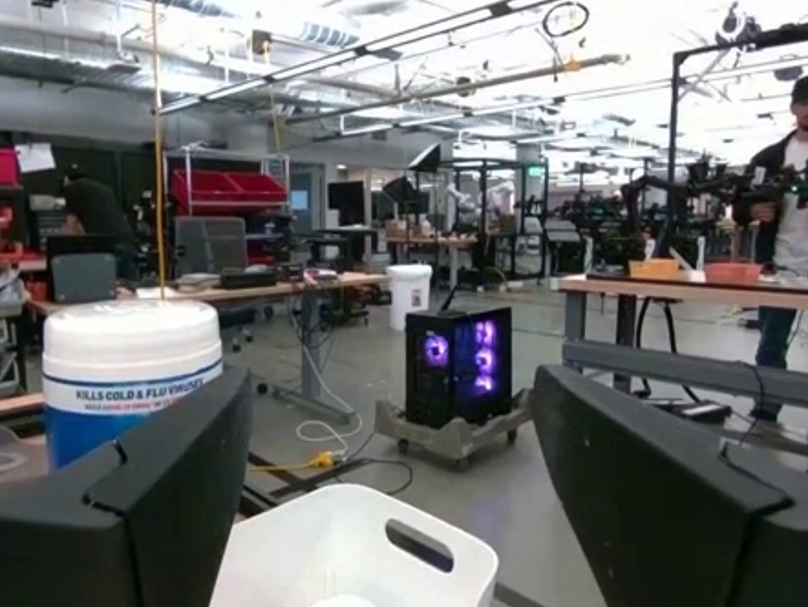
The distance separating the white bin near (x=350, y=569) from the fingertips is 324 mm.
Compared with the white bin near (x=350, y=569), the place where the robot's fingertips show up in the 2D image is higher.
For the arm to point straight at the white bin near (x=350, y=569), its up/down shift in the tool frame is 254 mm down.
